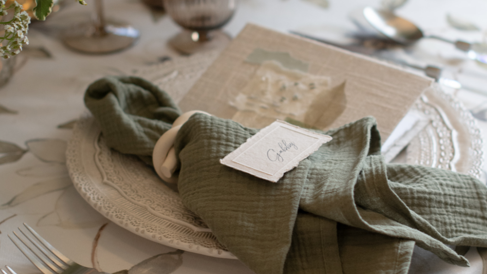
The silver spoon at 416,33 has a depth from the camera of 86 cm.
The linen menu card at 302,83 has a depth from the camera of 73 cm.
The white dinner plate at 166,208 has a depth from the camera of 63 cm.
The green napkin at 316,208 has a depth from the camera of 58 cm.
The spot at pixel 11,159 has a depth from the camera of 70 cm.
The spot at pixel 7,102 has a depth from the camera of 77 cm.
